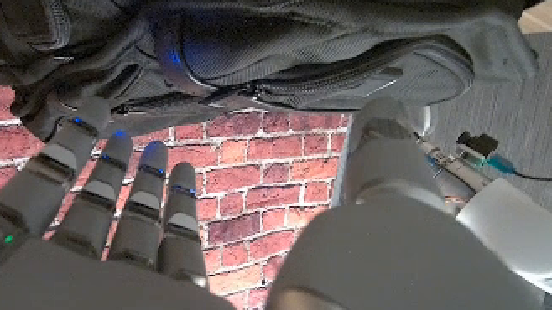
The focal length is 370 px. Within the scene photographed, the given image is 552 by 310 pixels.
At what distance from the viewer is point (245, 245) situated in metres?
1.07

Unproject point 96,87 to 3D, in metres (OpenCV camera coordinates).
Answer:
(-0.127, -0.044, 0.244)

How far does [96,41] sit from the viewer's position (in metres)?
0.22

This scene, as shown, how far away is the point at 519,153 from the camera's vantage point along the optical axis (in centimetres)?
194.9

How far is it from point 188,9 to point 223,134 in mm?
803

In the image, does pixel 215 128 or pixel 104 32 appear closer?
pixel 104 32

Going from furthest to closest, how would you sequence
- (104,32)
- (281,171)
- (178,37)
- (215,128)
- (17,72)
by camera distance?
1. (281,171)
2. (215,128)
3. (17,72)
4. (104,32)
5. (178,37)

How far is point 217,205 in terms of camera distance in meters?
0.99

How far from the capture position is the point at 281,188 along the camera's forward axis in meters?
1.13

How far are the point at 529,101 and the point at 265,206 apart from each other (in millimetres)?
1366

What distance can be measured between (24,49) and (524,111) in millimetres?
2059

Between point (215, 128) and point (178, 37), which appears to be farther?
point (215, 128)

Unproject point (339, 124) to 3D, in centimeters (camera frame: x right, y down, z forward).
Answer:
(17.8, -8.3, 124.0)

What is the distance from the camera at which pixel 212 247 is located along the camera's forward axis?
99.0cm

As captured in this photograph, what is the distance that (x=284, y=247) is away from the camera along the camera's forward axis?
3.889 feet

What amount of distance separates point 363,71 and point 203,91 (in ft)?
0.26

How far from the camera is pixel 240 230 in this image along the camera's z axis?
1.06 metres

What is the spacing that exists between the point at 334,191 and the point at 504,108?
106.5 cm

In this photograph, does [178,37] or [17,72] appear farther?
[17,72]

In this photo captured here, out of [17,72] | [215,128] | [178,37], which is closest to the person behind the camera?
[178,37]

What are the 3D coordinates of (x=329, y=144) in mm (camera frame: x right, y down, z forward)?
(148, -26, 1228)

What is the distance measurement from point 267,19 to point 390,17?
0.05m

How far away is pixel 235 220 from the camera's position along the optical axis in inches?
40.99
